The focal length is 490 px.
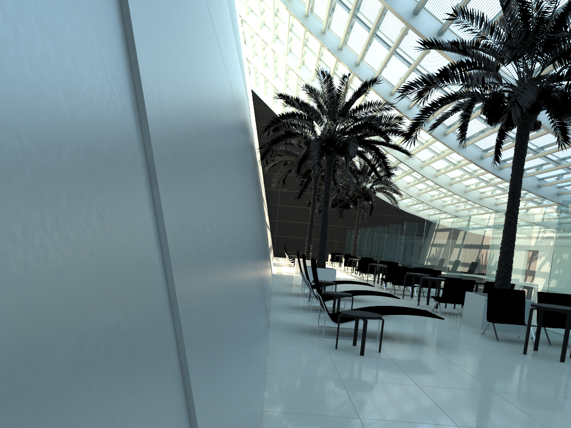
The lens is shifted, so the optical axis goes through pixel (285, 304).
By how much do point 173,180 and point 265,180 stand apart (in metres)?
39.1

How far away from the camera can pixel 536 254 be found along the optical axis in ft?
36.3

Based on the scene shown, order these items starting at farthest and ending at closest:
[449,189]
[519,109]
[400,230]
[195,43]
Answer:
[449,189] > [400,230] > [519,109] > [195,43]

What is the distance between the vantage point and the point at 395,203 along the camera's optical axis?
28.7m

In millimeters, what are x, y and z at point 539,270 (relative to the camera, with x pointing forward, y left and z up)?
(10885, -5687, 758)

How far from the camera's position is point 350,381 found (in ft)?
16.7

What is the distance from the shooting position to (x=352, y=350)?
21.8ft

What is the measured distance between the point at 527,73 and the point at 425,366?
5.78m

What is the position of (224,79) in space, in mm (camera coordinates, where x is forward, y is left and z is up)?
(4827, 606, 2230)

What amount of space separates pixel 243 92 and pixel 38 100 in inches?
480

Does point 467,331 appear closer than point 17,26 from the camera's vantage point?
No

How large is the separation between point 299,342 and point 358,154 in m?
11.1

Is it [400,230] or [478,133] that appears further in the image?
[400,230]

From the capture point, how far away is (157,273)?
4.04 feet

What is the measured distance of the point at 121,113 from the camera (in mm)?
1103

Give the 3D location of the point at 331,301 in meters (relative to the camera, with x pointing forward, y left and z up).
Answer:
(12.09, -1.14, 0.07)

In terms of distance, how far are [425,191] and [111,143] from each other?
108ft

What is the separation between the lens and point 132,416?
904 mm

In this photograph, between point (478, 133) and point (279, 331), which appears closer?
point (279, 331)

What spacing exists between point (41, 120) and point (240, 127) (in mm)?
6795

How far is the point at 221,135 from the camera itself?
3.52 m

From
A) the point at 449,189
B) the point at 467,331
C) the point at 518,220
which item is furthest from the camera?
the point at 449,189
